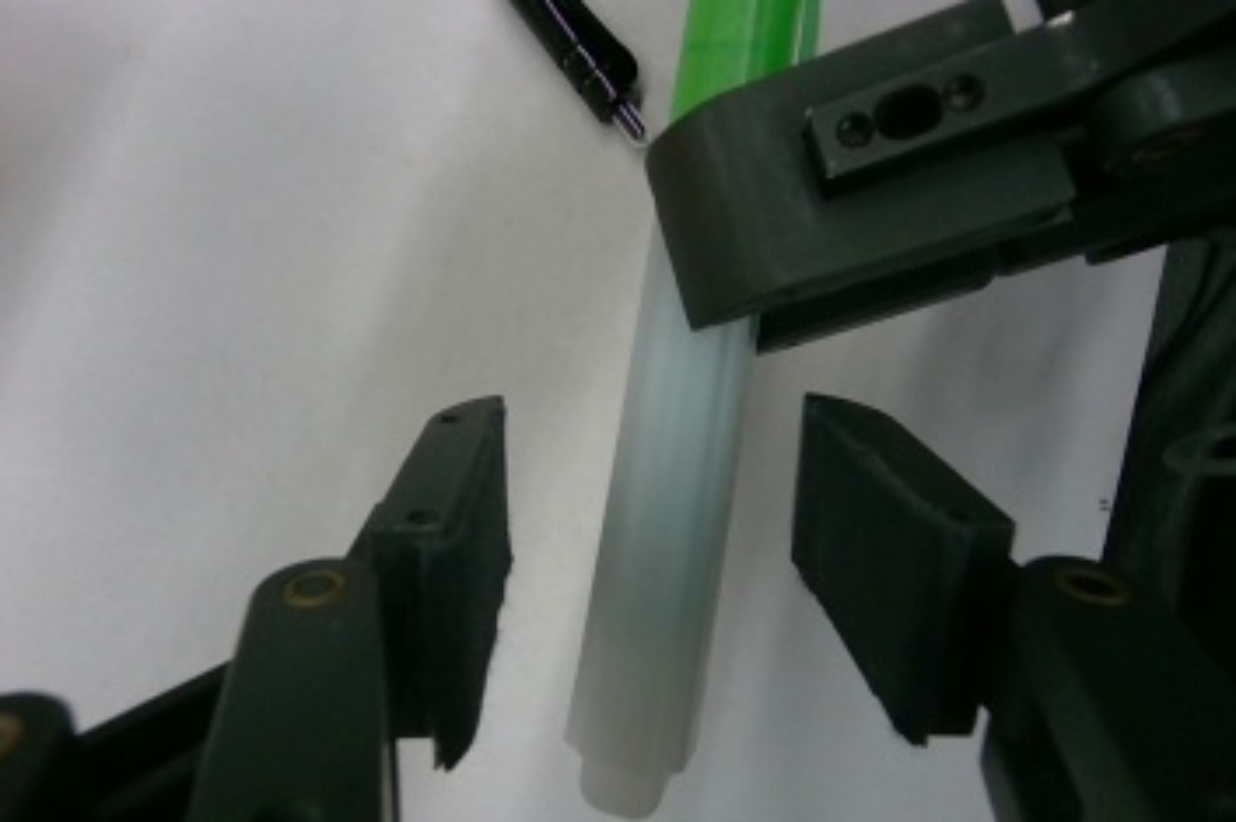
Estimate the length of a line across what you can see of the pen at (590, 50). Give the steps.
Real span ≈ 1.3 cm
Edges: (565, 69), (610, 36)
Span in the image = √((610 - 565)² + (69 - 36)²) = 56 px
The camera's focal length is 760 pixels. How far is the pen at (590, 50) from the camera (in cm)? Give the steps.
Depth = focal length × real span / span in the image = 760 × 1.3 / 56 = 17.6 cm
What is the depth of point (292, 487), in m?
0.177
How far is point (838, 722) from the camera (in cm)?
17.1
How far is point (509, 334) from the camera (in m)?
0.182
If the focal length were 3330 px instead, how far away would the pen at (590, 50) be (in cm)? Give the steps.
Depth = focal length × real span / span in the image = 3330 × 1.3 / 56 = 77.3 cm
